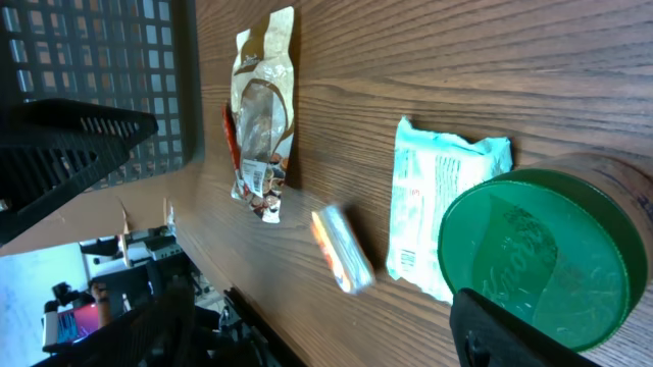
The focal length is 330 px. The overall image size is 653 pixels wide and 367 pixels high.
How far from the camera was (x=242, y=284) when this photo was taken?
1.900ft

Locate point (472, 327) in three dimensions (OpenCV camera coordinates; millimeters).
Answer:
(37, 36, 82)

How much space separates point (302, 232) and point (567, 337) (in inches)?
11.92

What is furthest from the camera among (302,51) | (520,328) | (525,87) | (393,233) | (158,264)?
(158,264)

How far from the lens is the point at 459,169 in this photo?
195 millimetres

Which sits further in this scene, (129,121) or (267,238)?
(267,238)

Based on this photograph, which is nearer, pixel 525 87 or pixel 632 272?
pixel 632 272

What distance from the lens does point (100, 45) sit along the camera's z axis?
470 mm

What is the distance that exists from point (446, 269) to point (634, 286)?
0.061 meters

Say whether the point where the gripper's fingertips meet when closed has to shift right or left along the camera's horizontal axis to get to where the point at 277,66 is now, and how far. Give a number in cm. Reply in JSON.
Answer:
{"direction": "left", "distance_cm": 4.8}

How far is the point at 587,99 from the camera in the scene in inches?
6.44

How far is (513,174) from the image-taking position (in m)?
0.128

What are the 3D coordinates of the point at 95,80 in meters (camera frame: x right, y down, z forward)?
(-0.331, -0.148, 0.475)

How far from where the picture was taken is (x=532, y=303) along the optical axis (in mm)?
118

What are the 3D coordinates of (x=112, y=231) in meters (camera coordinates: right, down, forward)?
(-0.532, 0.126, 0.829)

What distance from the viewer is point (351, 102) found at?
294 millimetres

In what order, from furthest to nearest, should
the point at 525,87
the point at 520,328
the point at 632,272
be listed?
1. the point at 525,87
2. the point at 632,272
3. the point at 520,328

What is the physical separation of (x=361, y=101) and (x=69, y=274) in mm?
3745

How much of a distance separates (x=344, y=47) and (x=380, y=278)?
0.210m

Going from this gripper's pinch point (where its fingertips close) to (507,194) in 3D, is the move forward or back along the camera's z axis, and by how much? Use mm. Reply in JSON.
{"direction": "forward", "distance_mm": 25}

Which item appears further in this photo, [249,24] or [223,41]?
[223,41]

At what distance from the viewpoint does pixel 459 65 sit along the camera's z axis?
0.212 metres

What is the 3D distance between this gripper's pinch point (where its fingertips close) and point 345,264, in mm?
213

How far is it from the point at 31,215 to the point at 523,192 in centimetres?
22.9

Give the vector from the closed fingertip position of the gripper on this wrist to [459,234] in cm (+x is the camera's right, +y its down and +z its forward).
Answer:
(5.7, -1.3, 4.2)

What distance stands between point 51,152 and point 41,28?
381mm

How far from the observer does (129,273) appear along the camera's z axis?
3.171 m
